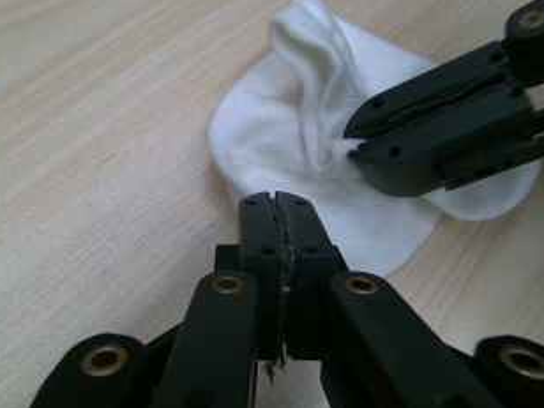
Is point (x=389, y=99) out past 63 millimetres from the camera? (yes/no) yes
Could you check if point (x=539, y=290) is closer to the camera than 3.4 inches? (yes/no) no
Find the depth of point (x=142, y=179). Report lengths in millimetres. 118 millimetres
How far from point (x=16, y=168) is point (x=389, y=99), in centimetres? 11 centimetres
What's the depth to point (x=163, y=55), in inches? 6 inches
